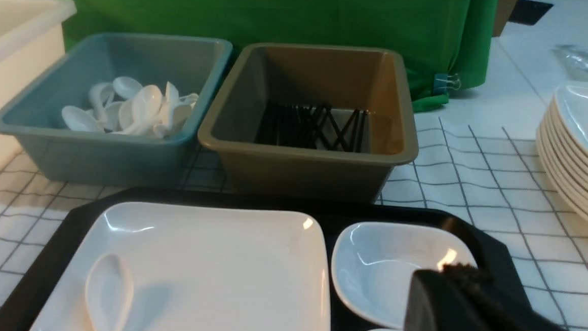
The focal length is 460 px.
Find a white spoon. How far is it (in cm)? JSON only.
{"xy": [109, 280], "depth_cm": 44.0}
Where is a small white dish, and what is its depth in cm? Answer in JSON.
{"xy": [382, 250], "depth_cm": 45.9}
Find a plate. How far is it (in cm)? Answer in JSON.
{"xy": [229, 265], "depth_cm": 45.5}
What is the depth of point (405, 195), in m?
0.564
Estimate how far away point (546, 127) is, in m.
0.585
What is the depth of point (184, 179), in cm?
59.2
